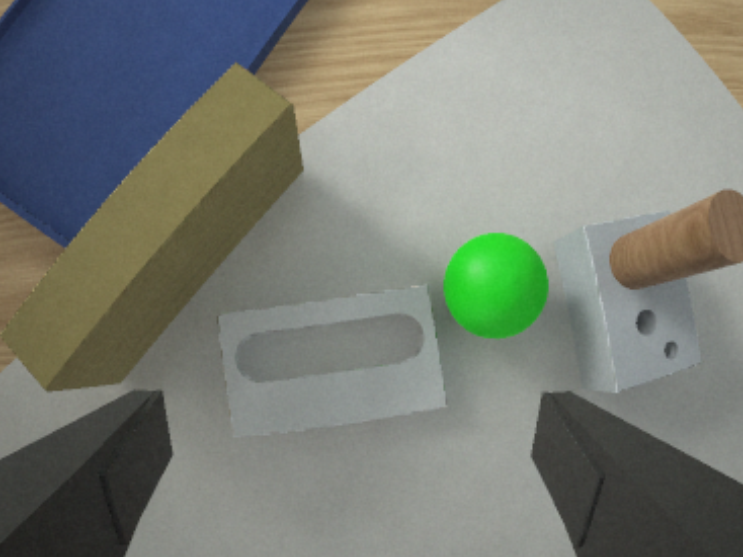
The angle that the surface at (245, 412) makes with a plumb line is 90 degrees.
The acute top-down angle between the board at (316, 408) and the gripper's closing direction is 9 degrees.
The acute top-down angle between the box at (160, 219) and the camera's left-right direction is 51 degrees.
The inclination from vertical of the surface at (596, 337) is 1 degree.
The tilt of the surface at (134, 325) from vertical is 0 degrees.
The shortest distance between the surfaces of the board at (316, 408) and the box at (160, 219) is 15 millimeters.
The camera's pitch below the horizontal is 81 degrees.
